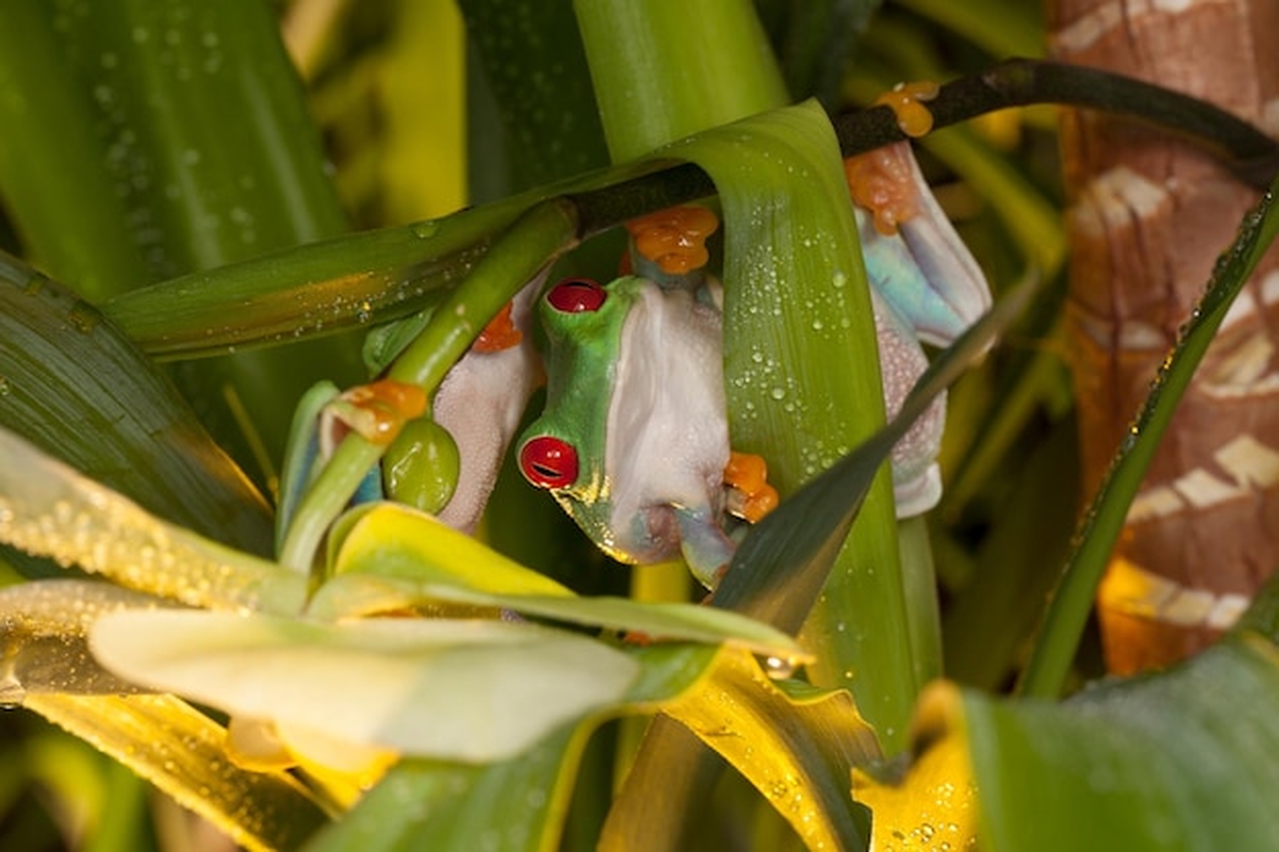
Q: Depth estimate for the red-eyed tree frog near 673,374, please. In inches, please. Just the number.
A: 7.9
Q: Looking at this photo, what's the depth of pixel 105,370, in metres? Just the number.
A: 0.169
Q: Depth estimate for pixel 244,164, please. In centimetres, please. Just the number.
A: 22.7
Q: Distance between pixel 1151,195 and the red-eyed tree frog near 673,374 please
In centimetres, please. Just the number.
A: 5.9
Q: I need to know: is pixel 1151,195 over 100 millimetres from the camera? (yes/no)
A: yes
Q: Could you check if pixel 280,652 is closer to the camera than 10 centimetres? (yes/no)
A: no
